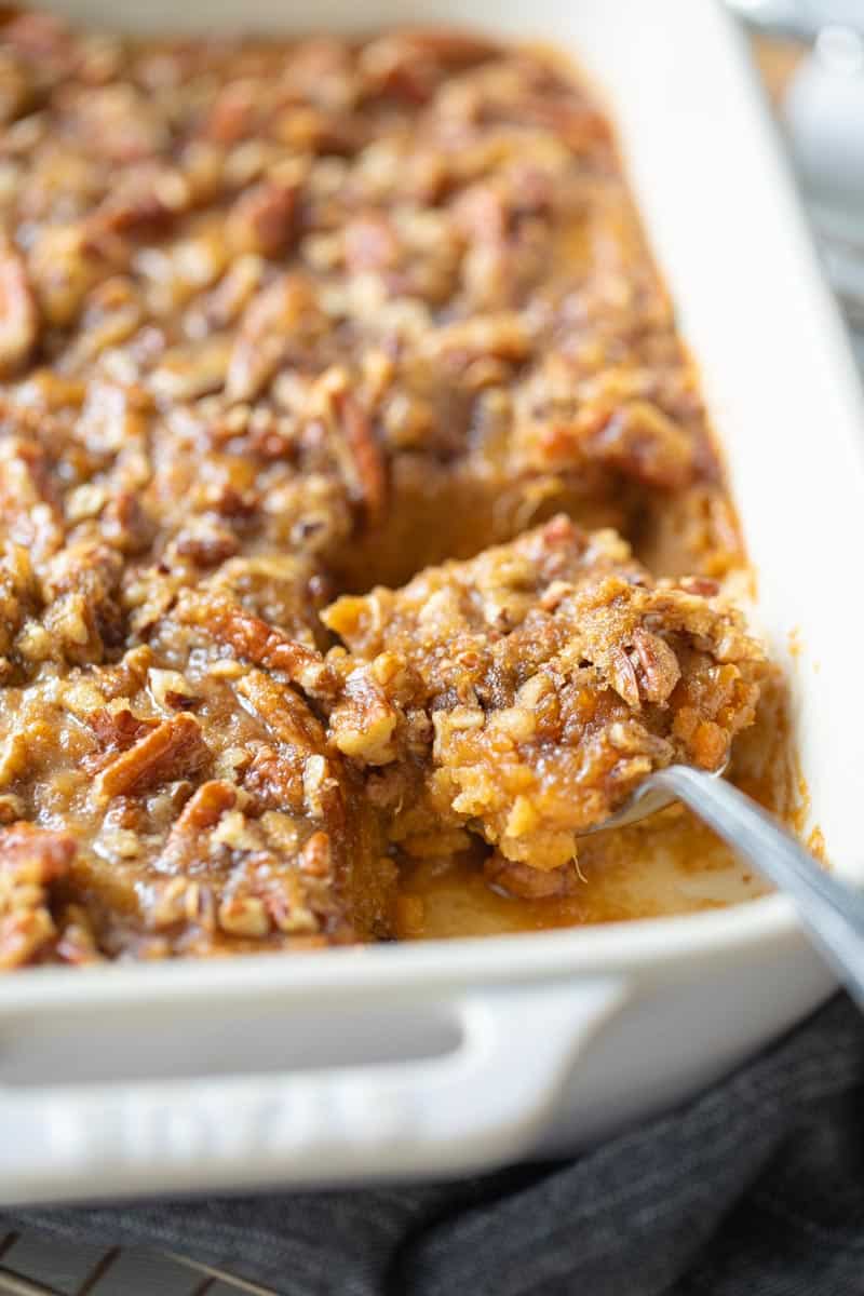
**In three-dimensional space, how far apart are the spot at 792,526 and the chopped pecan near 255,640? (in centimetres)**
8.9 cm

**In three-dimensional space, how far apart are the spot at 14,879 and the spot at 511,199? (in centimetres)**
18.8 cm

**What's the distance from my viewpoint to the chopped pecan near 255,640? (in centimetres)**
36.8 cm

**How far back from the lens is the spot at 447,188? (in centimetres)**
46.7 cm

**Who's closer to the camera, the spot at 792,526 or the spot at 511,199?**
the spot at 792,526

**distance camera the spot at 14,879
(in centimetres)**
32.6 cm

